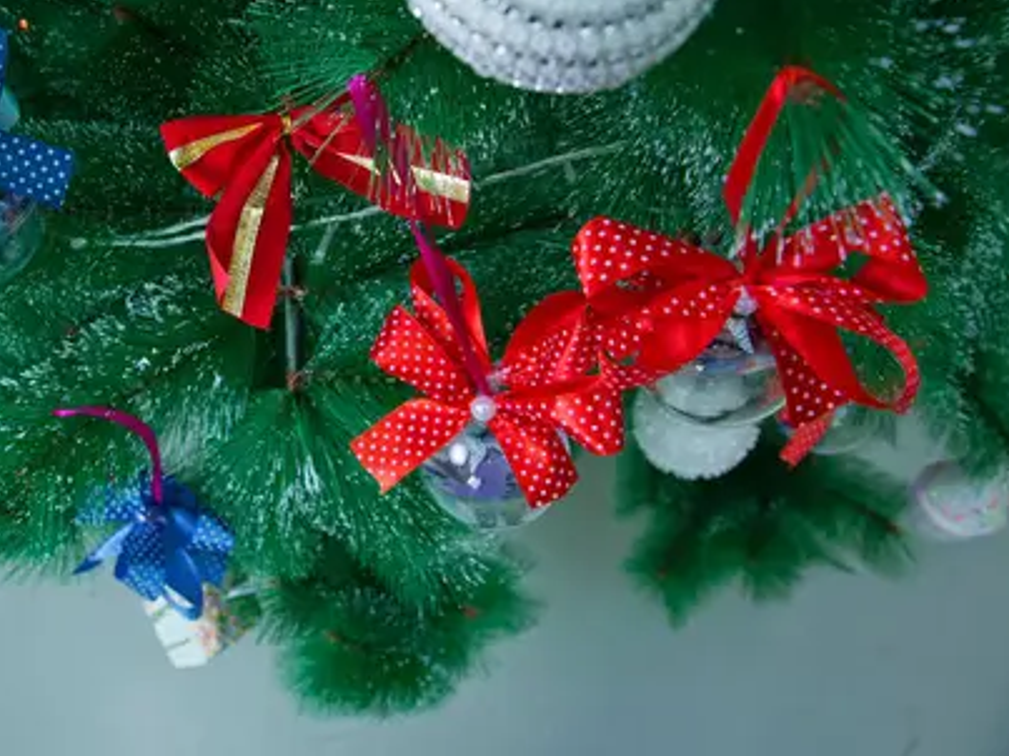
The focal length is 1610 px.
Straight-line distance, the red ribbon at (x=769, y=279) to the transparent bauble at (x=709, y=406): 13.8 centimeters.
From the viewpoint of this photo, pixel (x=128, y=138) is 64.1 centimeters away.
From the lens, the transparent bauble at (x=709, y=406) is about 64.8 centimeters away.
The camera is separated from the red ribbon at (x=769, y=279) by 52.1 centimeters.
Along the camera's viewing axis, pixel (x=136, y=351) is 62.4 centimeters out.
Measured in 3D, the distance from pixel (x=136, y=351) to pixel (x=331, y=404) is 7.9 centimeters.
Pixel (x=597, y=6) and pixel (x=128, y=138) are 28.7 centimeters apart.
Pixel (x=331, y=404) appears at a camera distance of 61.8 centimeters.
